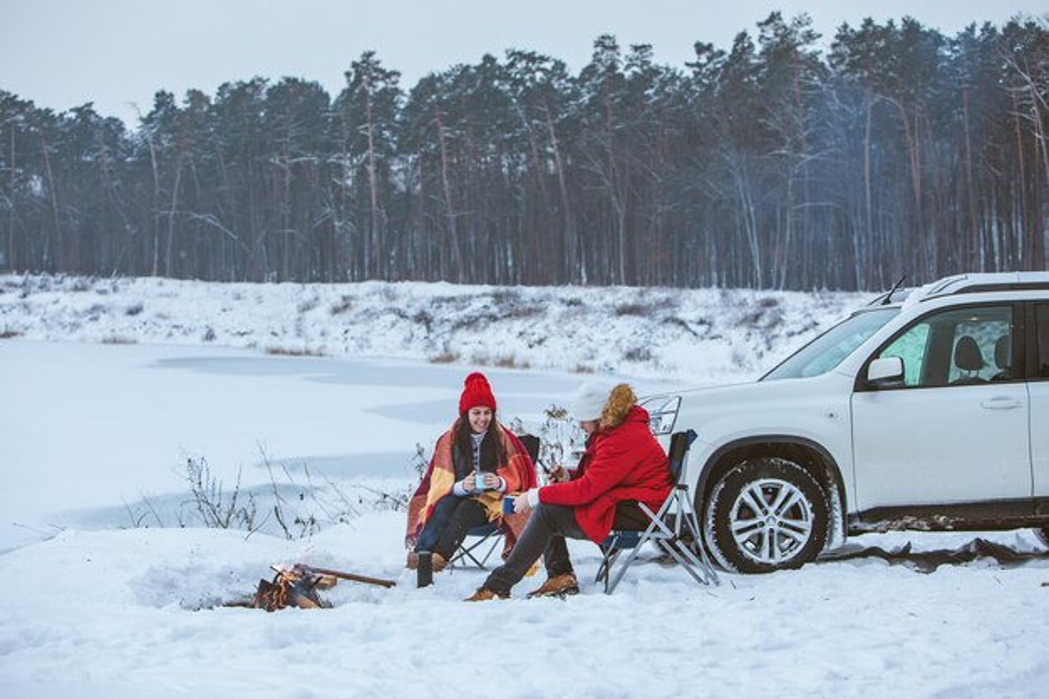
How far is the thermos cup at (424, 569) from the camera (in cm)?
646.1
